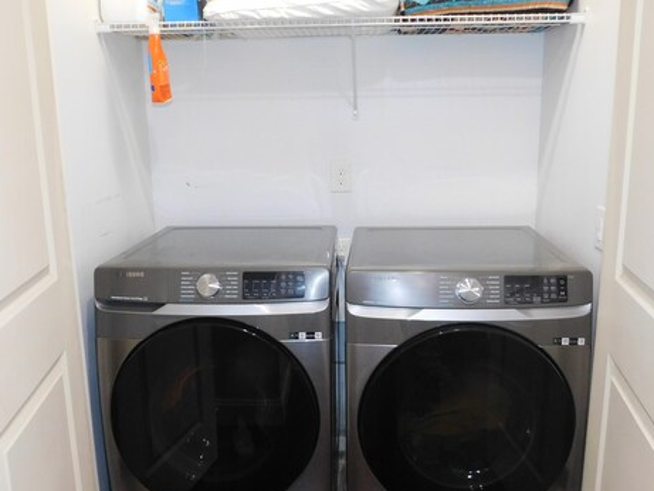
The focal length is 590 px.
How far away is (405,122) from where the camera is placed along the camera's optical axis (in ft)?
6.82

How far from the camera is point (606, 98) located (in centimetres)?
146

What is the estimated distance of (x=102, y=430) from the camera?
5.57 feet

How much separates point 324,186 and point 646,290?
125cm

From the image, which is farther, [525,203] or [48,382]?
[525,203]

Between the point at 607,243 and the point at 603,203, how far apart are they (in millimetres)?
270

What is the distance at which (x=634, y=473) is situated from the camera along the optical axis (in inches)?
43.6

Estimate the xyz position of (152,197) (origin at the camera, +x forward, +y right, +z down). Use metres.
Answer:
(2.17, -0.64, -0.17)

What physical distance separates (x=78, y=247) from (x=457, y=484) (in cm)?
120

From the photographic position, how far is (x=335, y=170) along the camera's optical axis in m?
2.12

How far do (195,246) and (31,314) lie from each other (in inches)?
28.2

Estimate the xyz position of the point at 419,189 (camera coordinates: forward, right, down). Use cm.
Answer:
(212, 33, -20)

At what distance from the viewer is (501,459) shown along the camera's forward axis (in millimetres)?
1537

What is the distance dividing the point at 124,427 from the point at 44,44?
977 mm

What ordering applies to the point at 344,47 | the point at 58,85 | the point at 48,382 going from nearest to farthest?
the point at 48,382 < the point at 58,85 < the point at 344,47

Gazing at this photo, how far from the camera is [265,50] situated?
2056mm

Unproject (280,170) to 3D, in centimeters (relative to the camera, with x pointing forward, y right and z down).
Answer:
(213, -17, -27)

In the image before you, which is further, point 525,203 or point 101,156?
point 525,203

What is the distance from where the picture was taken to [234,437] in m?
1.58

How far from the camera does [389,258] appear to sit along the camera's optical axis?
5.27 feet

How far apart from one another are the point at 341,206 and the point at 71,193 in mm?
930

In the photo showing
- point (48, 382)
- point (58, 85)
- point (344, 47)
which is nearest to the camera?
point (48, 382)

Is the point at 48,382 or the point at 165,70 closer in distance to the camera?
the point at 48,382
